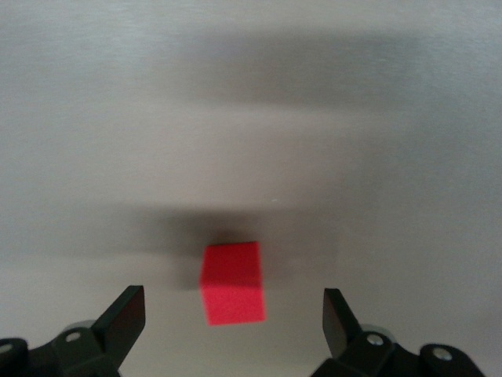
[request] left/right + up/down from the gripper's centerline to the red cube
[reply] Approximately 1 mm to the left and 13 mm up.
